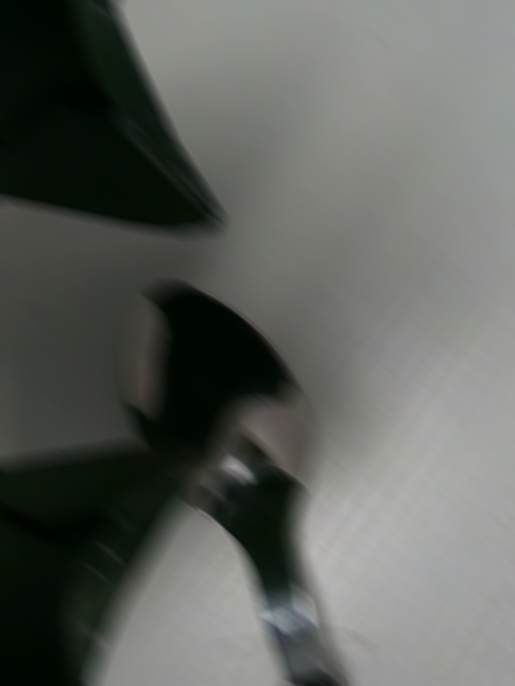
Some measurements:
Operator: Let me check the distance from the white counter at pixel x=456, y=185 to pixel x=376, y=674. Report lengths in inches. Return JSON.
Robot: {"result_in": 5}
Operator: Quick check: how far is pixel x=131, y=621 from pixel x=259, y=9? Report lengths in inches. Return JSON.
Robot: {"result_in": 7}
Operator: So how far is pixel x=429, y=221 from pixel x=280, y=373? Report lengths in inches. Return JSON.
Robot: {"result_in": 2}
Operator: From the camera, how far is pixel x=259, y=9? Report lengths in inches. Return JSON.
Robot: {"result_in": 7}
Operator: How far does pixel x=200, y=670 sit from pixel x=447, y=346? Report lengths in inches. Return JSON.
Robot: {"result_in": 4}
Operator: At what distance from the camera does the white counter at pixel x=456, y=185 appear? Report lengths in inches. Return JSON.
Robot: {"result_in": 6}
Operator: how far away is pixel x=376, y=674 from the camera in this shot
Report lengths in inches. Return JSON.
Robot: {"result_in": 6}
